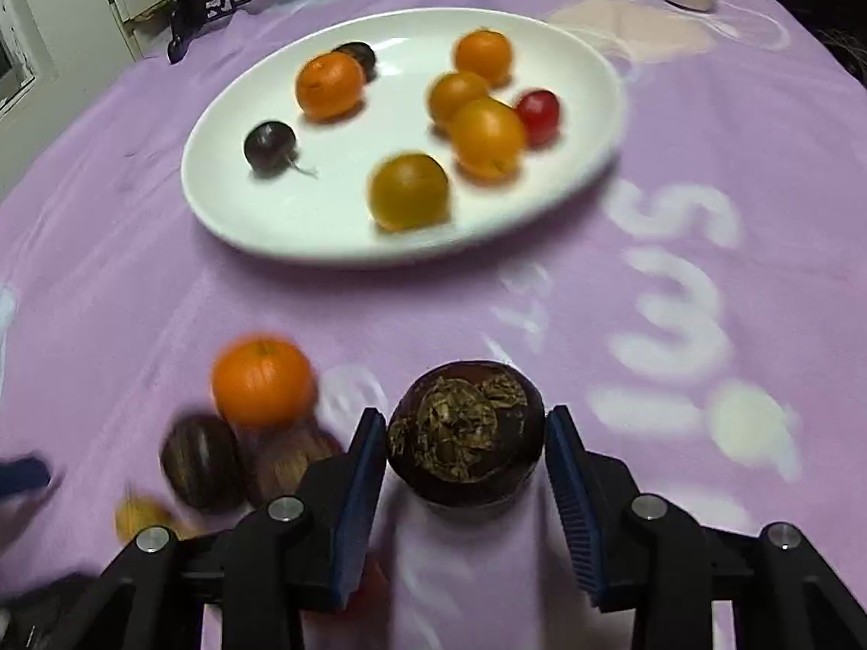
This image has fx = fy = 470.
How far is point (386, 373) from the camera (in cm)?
17.5
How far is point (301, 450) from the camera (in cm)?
13.9
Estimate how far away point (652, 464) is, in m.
0.145
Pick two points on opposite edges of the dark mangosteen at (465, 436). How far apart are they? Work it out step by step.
Physical size ≈ 3.8 cm
Opposite edges: (465, 360), (465, 507)
Size in the image = 507 - 360 = 147 px
